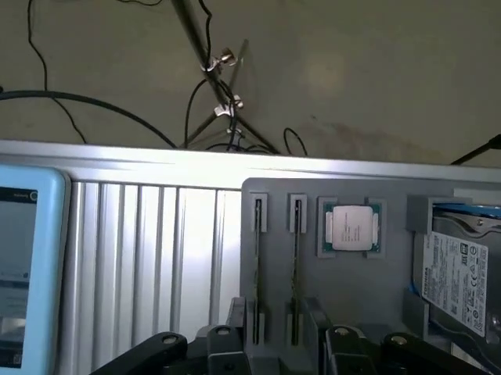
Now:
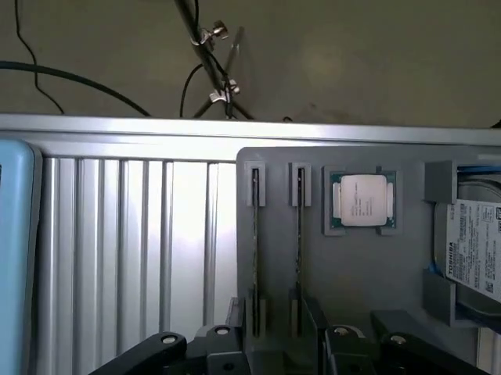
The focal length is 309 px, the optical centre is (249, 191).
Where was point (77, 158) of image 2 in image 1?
[100, 182]
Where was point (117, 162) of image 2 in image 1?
[135, 187]
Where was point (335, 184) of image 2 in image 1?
[328, 213]
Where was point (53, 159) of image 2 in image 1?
[79, 183]
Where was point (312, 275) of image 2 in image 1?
[306, 291]
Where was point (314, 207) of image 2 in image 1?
[309, 232]
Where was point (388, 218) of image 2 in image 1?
[373, 244]
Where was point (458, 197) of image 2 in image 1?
[432, 229]
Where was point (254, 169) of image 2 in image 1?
[257, 200]
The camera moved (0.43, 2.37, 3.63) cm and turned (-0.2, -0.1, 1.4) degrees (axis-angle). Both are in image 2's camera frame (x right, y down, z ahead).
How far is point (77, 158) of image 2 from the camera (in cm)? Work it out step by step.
In image 1: (100, 182)
Lens distortion: small
Without the rotation = (100, 182) rotated by (0.2, 0.1, -1.4) degrees = (100, 185)
Disparity in y = 185 − 158 = 27 px
Pixels from centre = 185 − 191 = -6 px
Depth = (focal length × move down − pixels from centre × move ahead) / disparity = (309 × 2.37 − (-6) × 3.63) / 27 = (732.33 − (-21.78)) / 27 = 754.11 / 27 = 27.9 cm
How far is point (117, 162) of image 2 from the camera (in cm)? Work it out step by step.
In image 1: (135, 187)
Lens distortion: small
Without the rotation = (135, 187) rotated by (0.2, 0.1, -1.4) degrees = (136, 189)
Disparity in y = 189 − 162 = 27 px
Pixels from centre = 189 − 191 = -2 px
Depth = (focal length × move down − pixels from centre × move ahead) / disparity = (309 × 2.37 − (-2) × 3.63) / 27 = (732.33 − (-7.26)) / 27 = 739.59 / 27 = 27.4 cm
